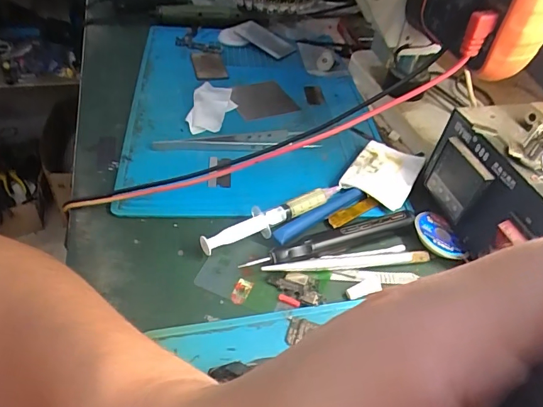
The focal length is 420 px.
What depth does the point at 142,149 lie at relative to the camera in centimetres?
37.9

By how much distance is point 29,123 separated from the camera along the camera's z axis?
1.356 metres

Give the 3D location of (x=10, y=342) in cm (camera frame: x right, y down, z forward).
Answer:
(-11.1, 5.9, 17.3)

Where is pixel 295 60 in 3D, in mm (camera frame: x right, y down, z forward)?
(28, -173, 517)

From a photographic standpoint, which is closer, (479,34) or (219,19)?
(479,34)

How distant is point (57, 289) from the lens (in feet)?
0.629

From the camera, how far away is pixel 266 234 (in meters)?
0.327

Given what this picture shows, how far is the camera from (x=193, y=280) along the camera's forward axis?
0.293m

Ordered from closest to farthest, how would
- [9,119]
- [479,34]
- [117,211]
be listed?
[479,34] < [117,211] < [9,119]

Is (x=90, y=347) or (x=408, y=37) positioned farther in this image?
(x=408, y=37)

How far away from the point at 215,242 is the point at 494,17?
0.704 feet

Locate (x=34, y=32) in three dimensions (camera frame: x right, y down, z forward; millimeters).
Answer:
(-531, -383, 916)

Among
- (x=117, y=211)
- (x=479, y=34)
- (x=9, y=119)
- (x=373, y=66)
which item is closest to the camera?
(x=479, y=34)

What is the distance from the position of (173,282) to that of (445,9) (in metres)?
0.247

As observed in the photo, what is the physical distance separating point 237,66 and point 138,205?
249 mm

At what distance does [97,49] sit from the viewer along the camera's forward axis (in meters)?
0.497

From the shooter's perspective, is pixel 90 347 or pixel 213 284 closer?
pixel 90 347

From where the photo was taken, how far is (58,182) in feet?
3.676

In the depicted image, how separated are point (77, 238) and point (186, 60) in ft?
0.914

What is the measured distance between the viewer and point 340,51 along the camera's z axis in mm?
555

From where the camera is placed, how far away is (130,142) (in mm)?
381

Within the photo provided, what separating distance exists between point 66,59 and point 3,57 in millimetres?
125

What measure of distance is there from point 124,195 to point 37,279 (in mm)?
128
